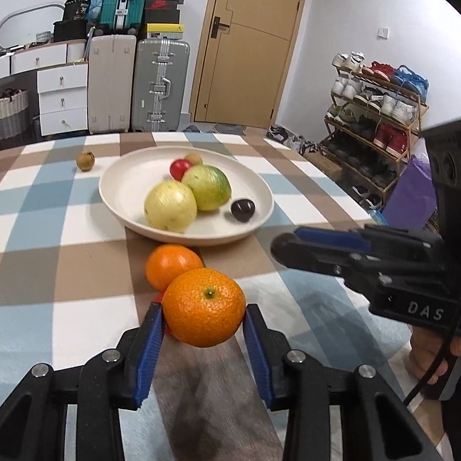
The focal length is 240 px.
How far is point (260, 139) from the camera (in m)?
0.524
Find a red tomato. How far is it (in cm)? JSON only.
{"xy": [180, 165], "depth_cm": 29.1}
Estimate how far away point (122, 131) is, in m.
1.486
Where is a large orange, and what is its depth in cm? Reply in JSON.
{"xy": [202, 304], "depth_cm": 10.6}
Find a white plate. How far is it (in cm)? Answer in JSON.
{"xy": [127, 181], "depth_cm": 28.6}
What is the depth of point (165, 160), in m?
0.331
